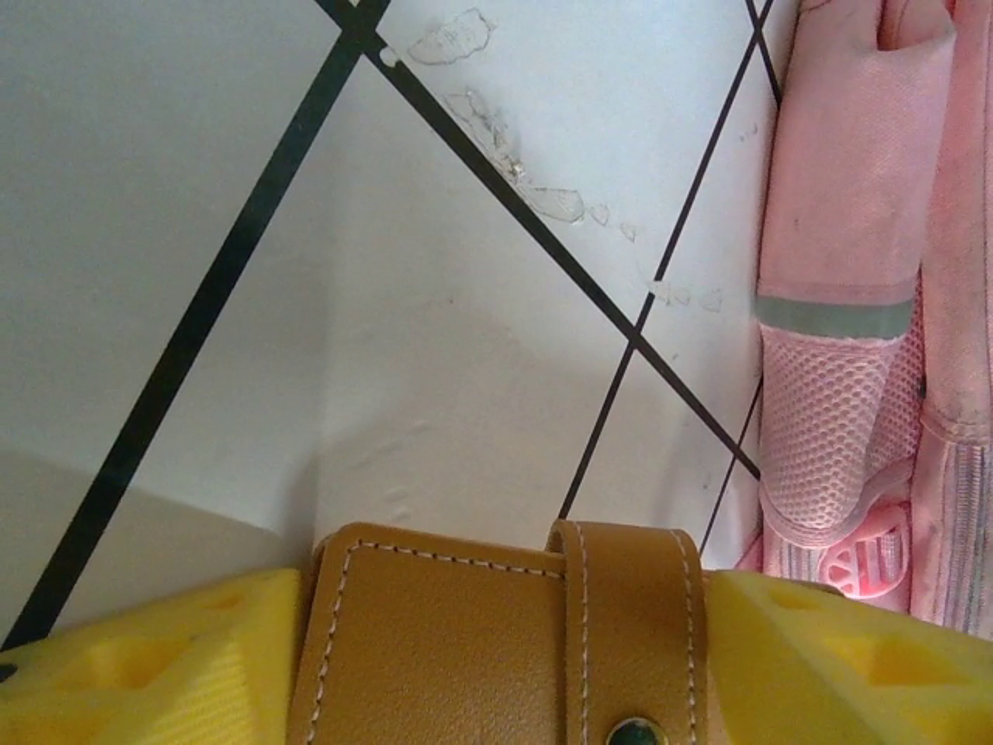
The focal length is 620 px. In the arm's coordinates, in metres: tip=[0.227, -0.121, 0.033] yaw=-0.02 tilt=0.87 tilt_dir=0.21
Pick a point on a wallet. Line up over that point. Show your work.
Wallet: pixel (497, 637)
Going straight down, the gripper lands at: (502, 599)
Offset right in the image ≈ -0.006 m
Offset up in the image ≈ -0.001 m
Image right, in the arm's axes = (cos(yaw), sin(yaw)) = (cos(-0.02), sin(-0.02)) = (1.000, -0.020)
Image up, in the arm's axes = (-sin(yaw), cos(yaw)) = (0.020, 1.000)
Move = offset right * image right + offset up * image up = -0.006 * (1.000, -0.020) + (-0.001) * (0.020, 1.000) = (-0.006, -0.001) m
Target = tip + move = (0.227, -0.121) + (-0.006, -0.001) = (0.221, -0.122) m
Distance to move = sqrt((-0.006)^2 + (-0.001)^2) = 0.006 m
Already lined up (within 0.02 m)? 0.006 < 0.02, so yes
